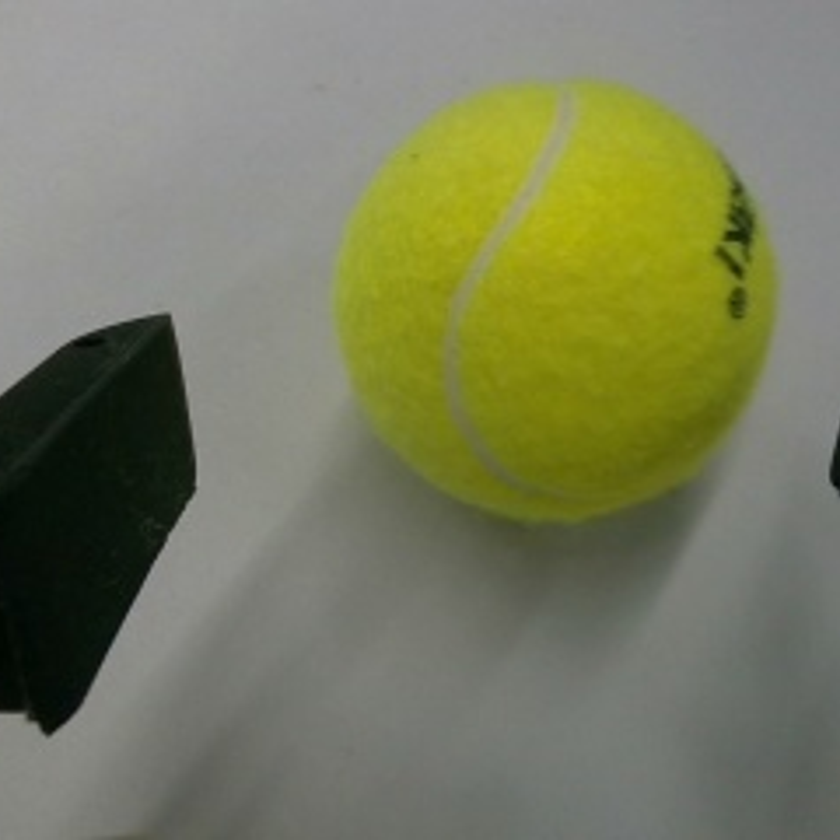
Query: In this picture, how far from the camera is the tennis ball? In centimeters, please. Round it. Tell me briefly.
Result: 9 cm, roughly.
Query: Does the tennis ball fit in 3 cm of space side to side? Yes or no?
Result: no
